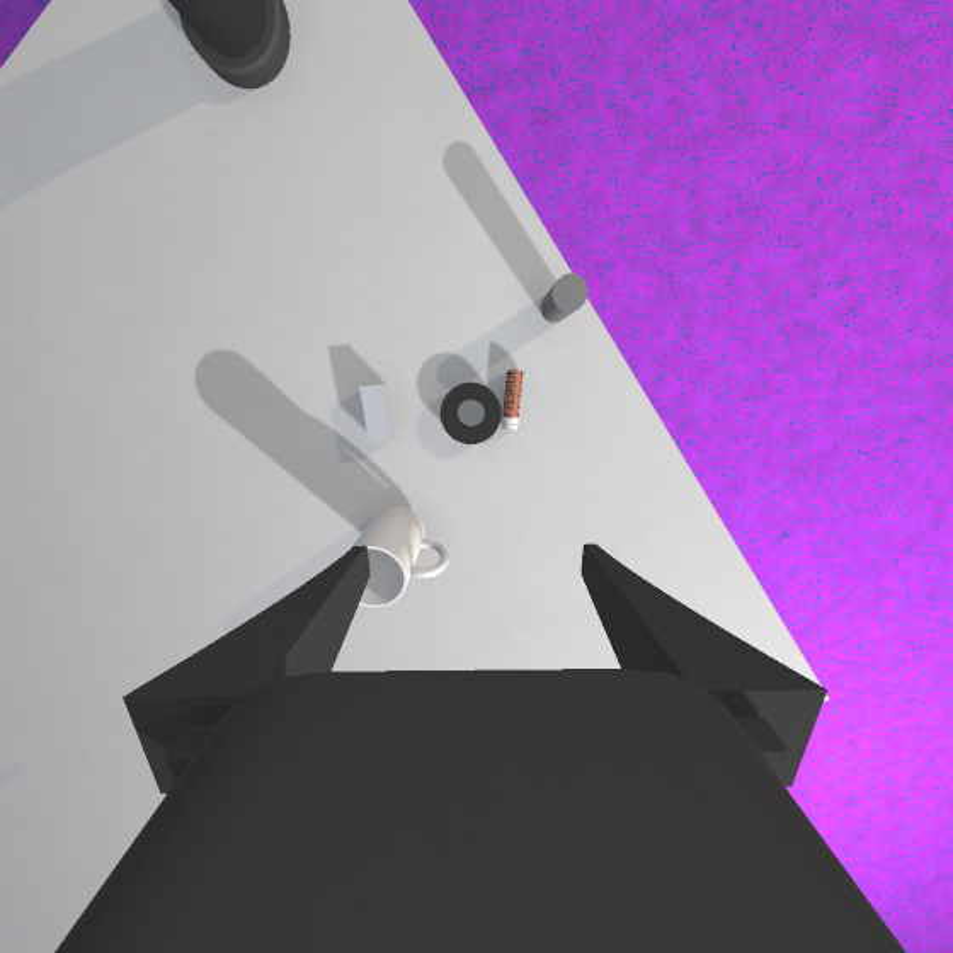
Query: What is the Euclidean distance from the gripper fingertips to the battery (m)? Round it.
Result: 0.30 m
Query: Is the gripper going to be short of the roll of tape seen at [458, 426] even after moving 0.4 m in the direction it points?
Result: no
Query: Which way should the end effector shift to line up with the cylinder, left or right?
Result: right
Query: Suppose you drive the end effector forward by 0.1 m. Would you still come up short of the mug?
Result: yes
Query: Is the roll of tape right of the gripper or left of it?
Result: left
